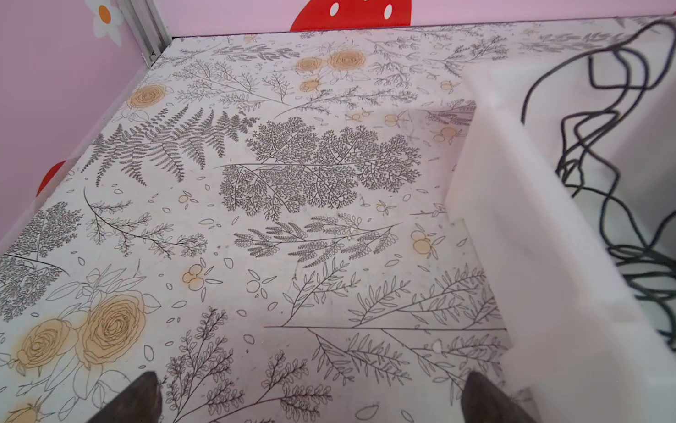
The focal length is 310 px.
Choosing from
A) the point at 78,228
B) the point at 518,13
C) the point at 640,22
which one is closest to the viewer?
the point at 78,228

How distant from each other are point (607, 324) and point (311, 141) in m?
0.209

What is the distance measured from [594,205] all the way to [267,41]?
0.347m

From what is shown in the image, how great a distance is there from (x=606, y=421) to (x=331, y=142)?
0.693ft

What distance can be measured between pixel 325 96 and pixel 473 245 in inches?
7.26

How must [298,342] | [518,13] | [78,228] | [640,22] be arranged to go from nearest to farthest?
[298,342] < [78,228] < [640,22] < [518,13]

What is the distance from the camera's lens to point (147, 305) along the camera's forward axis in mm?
177

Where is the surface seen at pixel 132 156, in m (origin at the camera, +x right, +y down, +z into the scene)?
(-0.183, -0.046, 0.257)

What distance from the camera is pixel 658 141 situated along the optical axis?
18.2 centimetres

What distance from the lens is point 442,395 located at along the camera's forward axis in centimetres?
14.8

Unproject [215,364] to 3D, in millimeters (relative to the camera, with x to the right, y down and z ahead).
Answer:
(-66, 76, 158)

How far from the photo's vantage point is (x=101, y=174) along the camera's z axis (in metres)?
0.246

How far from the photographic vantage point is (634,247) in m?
0.182

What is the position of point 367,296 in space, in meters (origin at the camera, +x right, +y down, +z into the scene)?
(0.016, 0.045, 0.177)

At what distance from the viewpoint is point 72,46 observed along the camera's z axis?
1.035 feet

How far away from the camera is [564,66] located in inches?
6.64

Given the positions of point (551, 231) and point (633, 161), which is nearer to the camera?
point (551, 231)

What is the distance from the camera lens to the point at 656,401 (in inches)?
3.45

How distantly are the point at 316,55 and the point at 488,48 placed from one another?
17.9cm

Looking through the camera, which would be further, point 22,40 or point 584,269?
point 22,40

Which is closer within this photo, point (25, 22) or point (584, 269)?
point (584, 269)

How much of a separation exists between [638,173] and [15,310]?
384mm

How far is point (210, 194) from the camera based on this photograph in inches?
8.95
